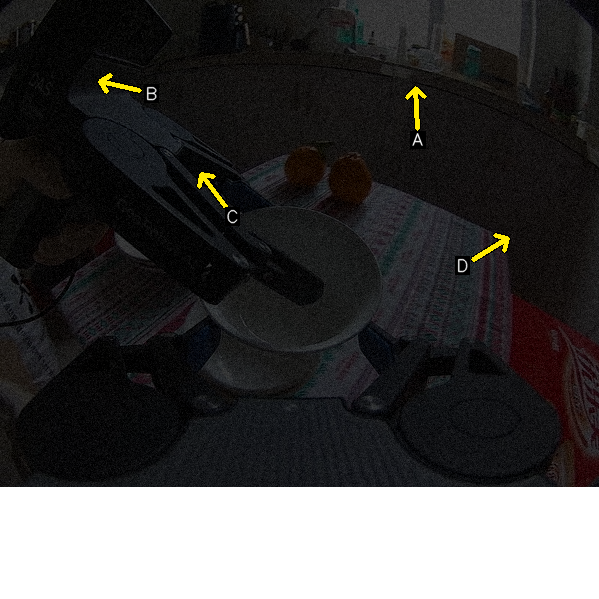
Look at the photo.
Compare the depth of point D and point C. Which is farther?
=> Point D.
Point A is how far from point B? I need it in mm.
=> About 1050 millimeters.
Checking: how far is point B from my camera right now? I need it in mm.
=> About 89 millimeters.
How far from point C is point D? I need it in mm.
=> About 1205 millimeters.
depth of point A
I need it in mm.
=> About 808 millimeters.
